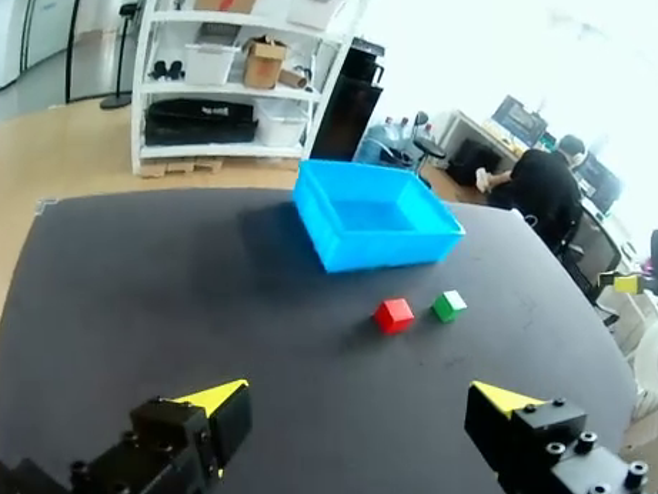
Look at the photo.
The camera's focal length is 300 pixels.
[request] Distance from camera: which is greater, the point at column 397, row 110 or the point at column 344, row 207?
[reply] the point at column 397, row 110
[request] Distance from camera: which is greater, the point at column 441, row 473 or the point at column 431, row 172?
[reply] the point at column 431, row 172
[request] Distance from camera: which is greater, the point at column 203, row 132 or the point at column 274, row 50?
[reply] the point at column 203, row 132
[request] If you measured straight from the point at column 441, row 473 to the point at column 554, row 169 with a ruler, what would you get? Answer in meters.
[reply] approximately 2.00 metres
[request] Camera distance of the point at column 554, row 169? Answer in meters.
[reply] approximately 1.50 metres
